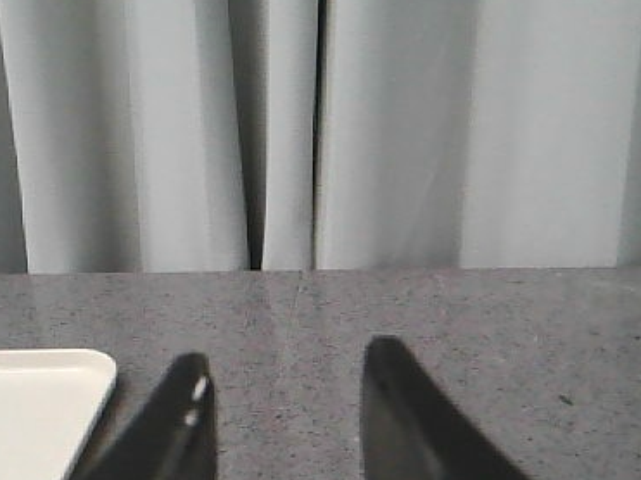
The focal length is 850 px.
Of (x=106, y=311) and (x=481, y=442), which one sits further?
(x=106, y=311)

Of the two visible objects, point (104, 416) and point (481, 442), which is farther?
point (104, 416)

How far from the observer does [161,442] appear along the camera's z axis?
88mm

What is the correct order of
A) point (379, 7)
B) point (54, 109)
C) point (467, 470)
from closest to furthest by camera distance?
1. point (467, 470)
2. point (379, 7)
3. point (54, 109)

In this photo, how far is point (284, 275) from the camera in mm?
679

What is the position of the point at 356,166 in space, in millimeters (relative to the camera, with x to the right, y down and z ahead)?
(28, -57, 659)

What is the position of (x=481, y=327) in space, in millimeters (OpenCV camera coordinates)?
(108, 58, 586)

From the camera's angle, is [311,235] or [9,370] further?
[311,235]

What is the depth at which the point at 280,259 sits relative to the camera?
0.693m

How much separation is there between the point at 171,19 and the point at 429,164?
0.234 m

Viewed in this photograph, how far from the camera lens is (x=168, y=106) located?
0.654 m

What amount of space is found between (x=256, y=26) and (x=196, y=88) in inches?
2.65

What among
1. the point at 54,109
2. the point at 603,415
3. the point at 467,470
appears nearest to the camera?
the point at 467,470

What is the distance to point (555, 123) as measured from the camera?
2.146 ft

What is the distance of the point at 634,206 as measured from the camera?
2.184 feet

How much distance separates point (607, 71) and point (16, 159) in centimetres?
46.1

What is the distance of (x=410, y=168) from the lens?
682 millimetres

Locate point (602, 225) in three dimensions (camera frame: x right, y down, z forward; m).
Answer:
(0.216, -0.012, 0.669)

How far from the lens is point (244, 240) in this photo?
70.0 centimetres

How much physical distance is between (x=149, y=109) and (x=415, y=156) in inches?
8.46

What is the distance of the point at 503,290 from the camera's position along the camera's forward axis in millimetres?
640

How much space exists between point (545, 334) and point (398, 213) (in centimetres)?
16.7

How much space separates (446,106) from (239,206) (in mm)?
184
